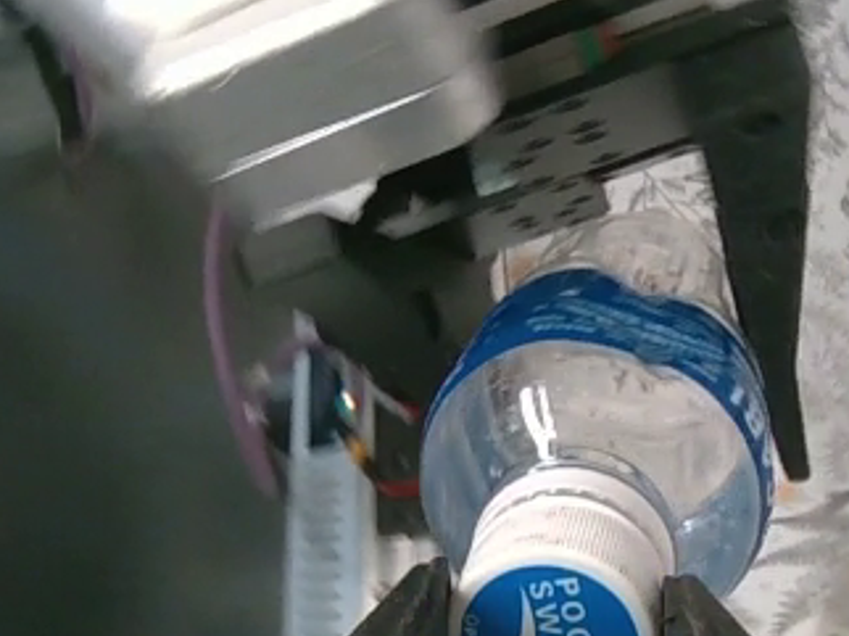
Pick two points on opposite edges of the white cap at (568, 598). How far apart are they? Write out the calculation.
True size ≈ 2.7 cm
Edges: (459, 578), (658, 616)
Apparent size = sqrt((658 - 459)^2 + (616 - 578)^2) = 203 px
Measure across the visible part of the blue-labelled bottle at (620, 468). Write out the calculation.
True size ≈ 6.3 cm
Edges: (426, 505), (768, 440)
Apparent size = sqrt((768 - 426)^2 + (505 - 440)^2) = 348 px
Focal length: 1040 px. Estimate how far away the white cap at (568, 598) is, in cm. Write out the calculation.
Distance from the camera = focal length * true size / apparent size = 1040 * 2.7 / 203 = 13.8 cm
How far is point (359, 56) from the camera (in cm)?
12.7
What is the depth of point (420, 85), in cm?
13.1
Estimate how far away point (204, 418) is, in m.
0.607
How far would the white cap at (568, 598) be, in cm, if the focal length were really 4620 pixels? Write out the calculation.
Distance from the camera = focal length * true size / apparent size = 4620 * 2.7 / 203 = 61.4 cm
